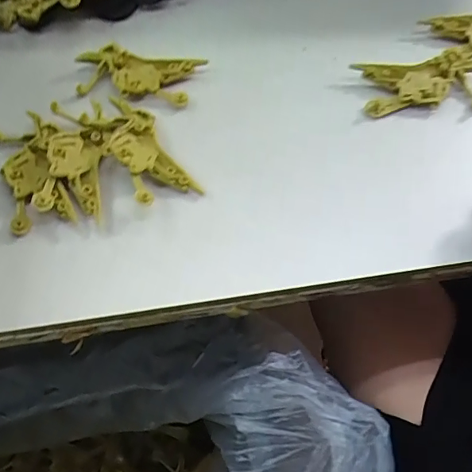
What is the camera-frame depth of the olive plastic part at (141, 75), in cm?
38.1
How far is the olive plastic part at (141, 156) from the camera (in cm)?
33.7
